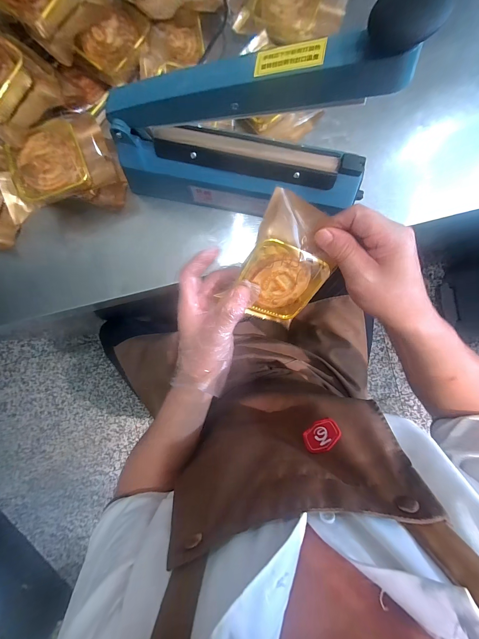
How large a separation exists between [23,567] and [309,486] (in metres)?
1.601

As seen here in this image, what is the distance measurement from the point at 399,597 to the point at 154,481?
10.43 inches

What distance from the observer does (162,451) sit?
311 mm

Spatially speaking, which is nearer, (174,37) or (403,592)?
(403,592)

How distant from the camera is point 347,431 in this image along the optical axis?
0.265m

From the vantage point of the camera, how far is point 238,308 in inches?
10.11

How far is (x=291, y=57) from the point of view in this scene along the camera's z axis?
0.179m

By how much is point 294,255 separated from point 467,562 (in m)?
0.255

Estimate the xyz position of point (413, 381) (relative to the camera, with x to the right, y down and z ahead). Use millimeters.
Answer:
(240, 86, 339)

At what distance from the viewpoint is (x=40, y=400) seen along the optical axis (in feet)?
3.662

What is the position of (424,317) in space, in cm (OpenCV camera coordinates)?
(18.1, -0.2, 24.2)

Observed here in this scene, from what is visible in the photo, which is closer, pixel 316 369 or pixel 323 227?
pixel 323 227

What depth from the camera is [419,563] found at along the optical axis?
161 mm

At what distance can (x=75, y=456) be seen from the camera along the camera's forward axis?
1.102m

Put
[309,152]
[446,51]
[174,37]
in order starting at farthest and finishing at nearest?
[446,51]
[174,37]
[309,152]

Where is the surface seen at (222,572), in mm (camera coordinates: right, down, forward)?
(-12, 176, 172)

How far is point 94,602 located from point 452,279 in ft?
4.325

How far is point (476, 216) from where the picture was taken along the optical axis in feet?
2.791

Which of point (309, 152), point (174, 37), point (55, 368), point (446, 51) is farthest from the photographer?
point (55, 368)

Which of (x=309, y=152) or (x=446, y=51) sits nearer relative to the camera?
(x=309, y=152)

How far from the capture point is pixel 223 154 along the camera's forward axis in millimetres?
285

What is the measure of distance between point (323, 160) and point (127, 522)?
1.499 ft

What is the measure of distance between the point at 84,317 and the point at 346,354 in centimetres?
110.7
